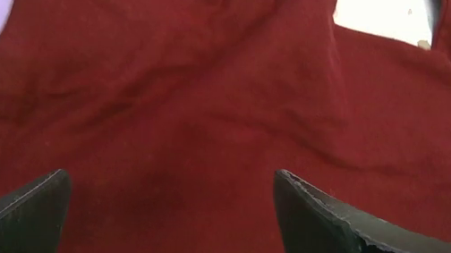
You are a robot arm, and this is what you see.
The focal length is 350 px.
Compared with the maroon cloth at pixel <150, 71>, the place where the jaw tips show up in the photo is lower.
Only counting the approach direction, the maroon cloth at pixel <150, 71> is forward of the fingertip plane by 9.1 cm.
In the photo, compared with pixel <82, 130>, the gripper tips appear lower.
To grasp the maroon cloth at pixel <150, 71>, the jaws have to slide left.
